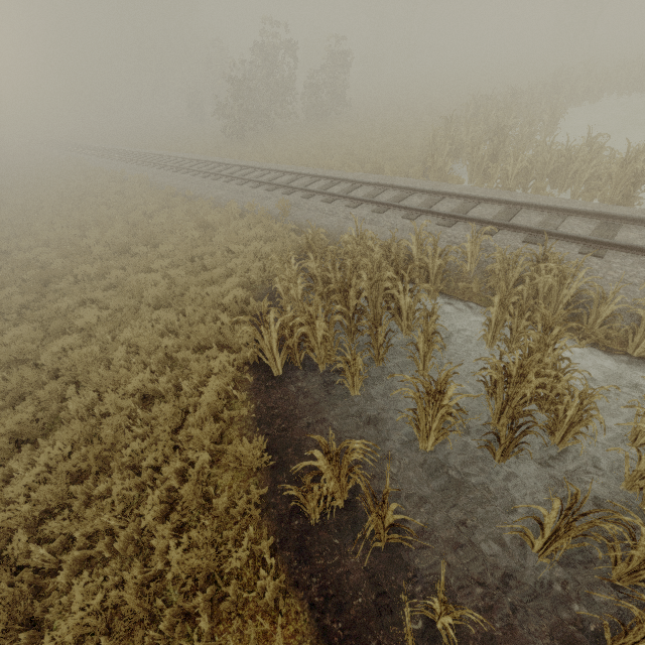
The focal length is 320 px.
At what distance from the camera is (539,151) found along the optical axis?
13219mm

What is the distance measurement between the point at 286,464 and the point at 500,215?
9113 millimetres

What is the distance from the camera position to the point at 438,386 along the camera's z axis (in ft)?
14.0

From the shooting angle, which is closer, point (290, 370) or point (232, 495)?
point (232, 495)

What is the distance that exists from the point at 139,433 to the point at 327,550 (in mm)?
4099

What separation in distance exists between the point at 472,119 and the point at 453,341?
1259cm

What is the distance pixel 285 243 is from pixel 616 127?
66.6 ft

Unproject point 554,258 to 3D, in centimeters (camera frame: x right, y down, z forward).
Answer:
(441, -121, 612)

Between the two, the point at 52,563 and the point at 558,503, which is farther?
the point at 52,563

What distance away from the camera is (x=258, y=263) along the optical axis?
33.6 ft

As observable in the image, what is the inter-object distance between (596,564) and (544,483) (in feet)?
3.28

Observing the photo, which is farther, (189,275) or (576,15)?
(576,15)

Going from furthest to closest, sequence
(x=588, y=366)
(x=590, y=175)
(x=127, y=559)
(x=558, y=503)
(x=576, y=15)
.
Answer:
(x=576, y=15) > (x=590, y=175) > (x=588, y=366) > (x=127, y=559) > (x=558, y=503)

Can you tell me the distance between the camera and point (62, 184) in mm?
23250

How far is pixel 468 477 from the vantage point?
4969mm

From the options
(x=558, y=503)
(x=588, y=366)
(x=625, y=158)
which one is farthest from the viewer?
(x=625, y=158)

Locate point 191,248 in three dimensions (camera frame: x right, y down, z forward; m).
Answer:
(-4.73, -2.69, 11.70)

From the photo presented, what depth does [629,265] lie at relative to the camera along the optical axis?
7.06 m
